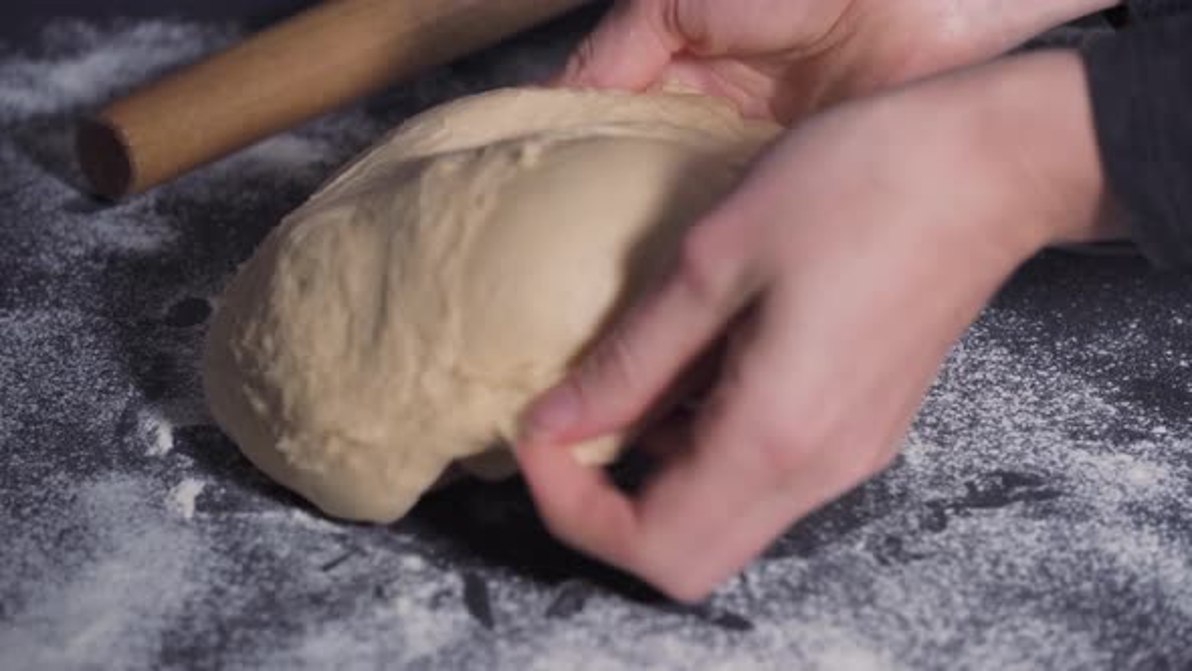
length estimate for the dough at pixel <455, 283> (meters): 0.17
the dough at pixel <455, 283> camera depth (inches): 24
